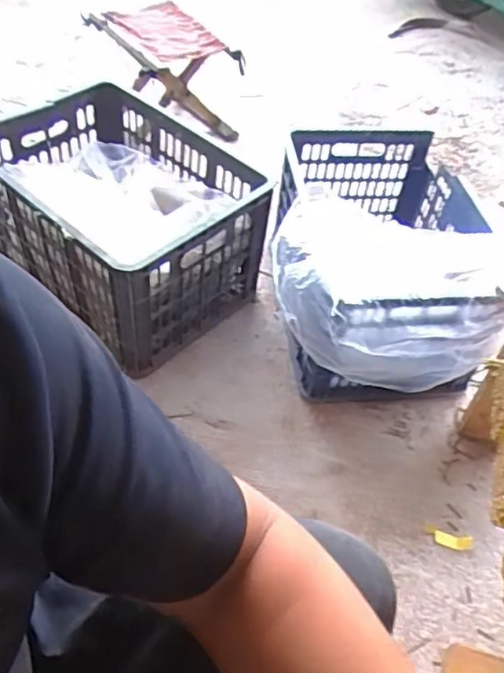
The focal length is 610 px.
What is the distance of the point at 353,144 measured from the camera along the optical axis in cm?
121.0

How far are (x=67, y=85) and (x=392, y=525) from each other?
185.1cm

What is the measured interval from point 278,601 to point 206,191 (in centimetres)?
96.0

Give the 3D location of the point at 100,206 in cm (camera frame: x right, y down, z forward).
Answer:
(-29.8, -25.6, 118.7)

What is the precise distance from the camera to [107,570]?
1.005 ft

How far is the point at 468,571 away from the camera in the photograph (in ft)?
3.070

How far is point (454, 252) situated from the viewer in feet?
3.215

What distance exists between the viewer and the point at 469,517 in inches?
38.75

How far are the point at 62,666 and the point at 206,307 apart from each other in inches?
31.64

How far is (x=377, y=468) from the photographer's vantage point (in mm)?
1018

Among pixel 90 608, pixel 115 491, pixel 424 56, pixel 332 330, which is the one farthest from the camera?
pixel 424 56

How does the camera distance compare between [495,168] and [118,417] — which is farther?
[495,168]

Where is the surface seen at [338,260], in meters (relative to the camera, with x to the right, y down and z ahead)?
(0.147, -0.129, 1.033)

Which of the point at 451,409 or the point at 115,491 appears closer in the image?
the point at 115,491

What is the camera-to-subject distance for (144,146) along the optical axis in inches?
51.15

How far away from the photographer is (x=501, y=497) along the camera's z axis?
1.593ft

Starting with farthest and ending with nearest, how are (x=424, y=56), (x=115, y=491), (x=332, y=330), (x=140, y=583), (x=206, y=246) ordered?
1. (x=424, y=56)
2. (x=206, y=246)
3. (x=332, y=330)
4. (x=140, y=583)
5. (x=115, y=491)

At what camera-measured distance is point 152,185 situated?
1231 mm

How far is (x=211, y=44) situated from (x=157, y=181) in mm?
499

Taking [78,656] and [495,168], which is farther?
[495,168]

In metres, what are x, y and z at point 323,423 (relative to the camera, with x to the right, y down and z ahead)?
(0.127, 0.155, 1.088)

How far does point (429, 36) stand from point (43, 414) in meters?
2.269

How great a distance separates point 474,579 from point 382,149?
0.798 metres
